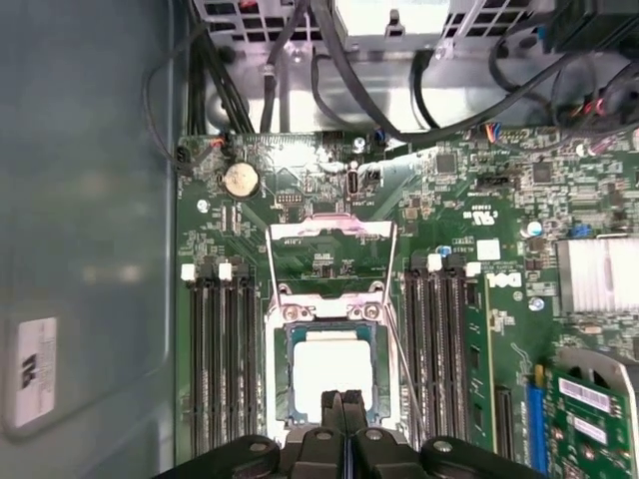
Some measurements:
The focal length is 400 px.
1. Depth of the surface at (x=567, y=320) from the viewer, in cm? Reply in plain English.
It's 23.2 centimetres away.
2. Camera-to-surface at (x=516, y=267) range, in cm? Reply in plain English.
Somewhere near 23.5 centimetres.
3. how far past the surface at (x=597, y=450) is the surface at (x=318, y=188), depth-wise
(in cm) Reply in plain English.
6.5 centimetres.
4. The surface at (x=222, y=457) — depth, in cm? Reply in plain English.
Looks like 9.5 centimetres.
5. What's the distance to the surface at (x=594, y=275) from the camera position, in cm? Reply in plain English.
22.6 centimetres from the camera.
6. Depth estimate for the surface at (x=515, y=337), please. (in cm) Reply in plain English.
Roughly 23.1 centimetres.
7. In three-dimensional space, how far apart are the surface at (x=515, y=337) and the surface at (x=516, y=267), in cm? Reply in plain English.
Close to 4.1 centimetres.
